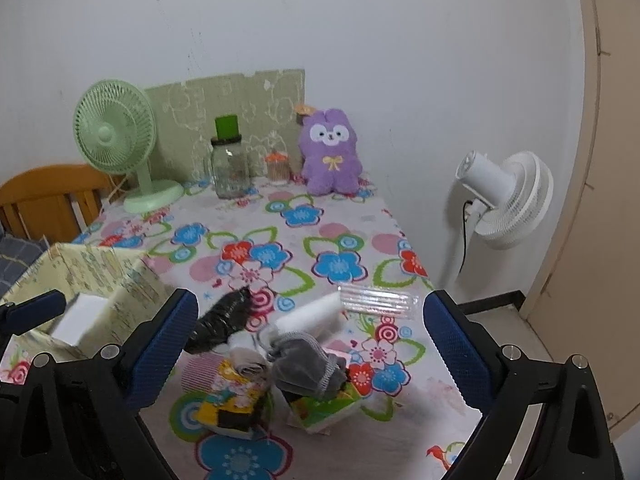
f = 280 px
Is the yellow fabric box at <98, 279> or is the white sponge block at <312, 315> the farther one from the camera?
The yellow fabric box
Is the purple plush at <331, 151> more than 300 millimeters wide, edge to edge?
No
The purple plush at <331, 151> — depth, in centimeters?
61.5 centimeters
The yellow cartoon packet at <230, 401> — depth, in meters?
0.199 meters
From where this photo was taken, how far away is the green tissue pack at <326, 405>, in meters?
0.189 meters
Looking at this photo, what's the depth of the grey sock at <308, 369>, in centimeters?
18.1 centimeters
